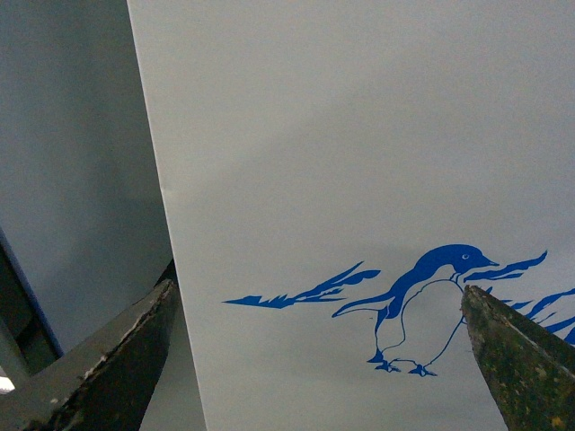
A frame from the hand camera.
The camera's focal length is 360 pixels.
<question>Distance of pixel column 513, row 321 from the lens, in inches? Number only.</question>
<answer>3.2</answer>
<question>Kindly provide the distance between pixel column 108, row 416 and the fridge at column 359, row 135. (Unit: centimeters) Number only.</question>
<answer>16.4</answer>
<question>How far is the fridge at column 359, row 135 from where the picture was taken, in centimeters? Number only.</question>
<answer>19.0</answer>
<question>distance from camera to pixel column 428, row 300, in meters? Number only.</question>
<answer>0.241</answer>
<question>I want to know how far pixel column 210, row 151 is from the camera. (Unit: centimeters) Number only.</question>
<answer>20.2</answer>
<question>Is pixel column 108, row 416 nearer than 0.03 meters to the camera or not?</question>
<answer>No.</answer>
